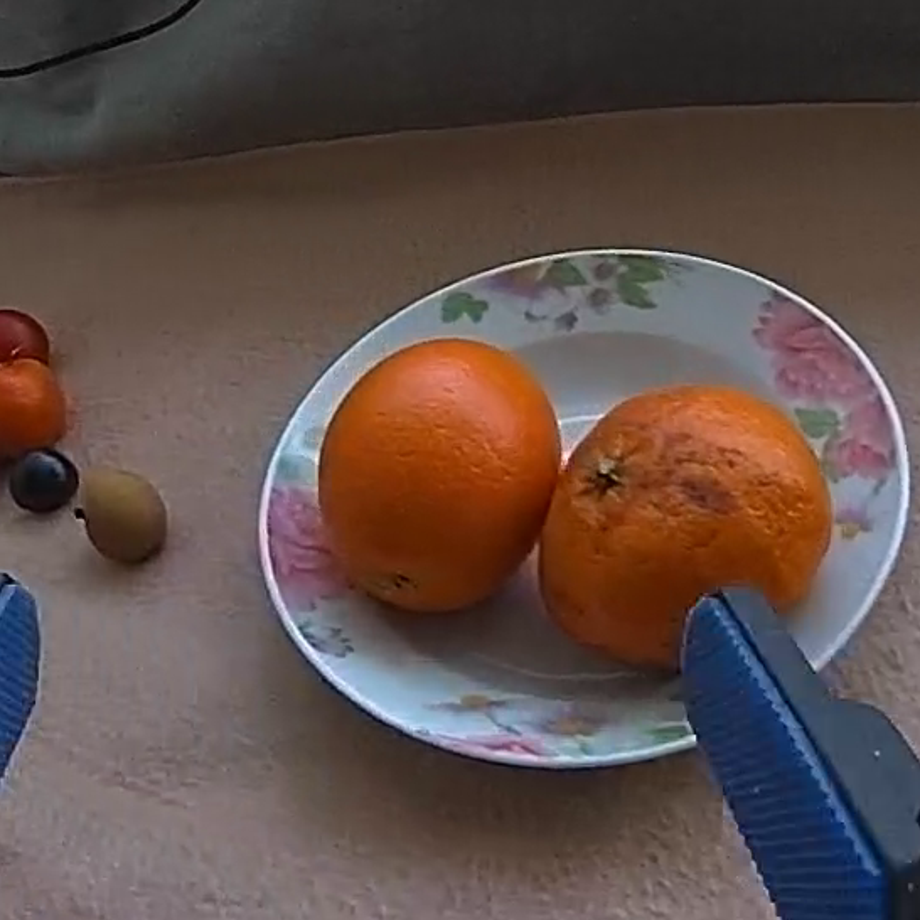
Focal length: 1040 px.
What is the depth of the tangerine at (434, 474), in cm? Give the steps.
Actual size ≈ 7.2 cm
Edge pixels: (397, 605), (473, 341)
Apparent size = √((473 − 397)² + (605 − 341)²) = 275 px
Distance = focal length × actual size ÷ apparent size = 1040 × 7.2 ÷ 275 = 27.2 cm
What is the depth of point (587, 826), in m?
0.221
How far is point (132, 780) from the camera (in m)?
0.263
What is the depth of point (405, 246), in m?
0.425
